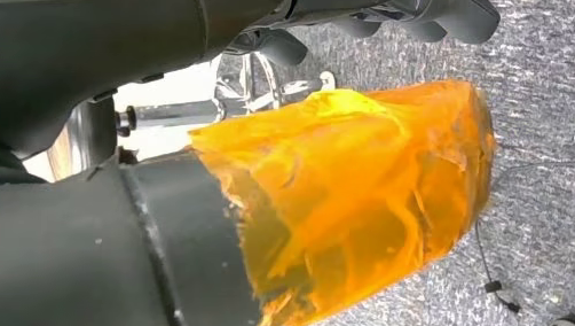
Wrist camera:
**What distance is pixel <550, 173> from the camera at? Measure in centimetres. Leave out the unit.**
52.7

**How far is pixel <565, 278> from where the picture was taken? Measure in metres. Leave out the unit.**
0.532

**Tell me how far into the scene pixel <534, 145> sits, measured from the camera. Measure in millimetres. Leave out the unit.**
538

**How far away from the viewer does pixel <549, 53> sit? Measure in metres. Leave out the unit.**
0.504

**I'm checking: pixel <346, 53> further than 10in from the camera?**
Yep.

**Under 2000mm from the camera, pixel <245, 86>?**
Yep.

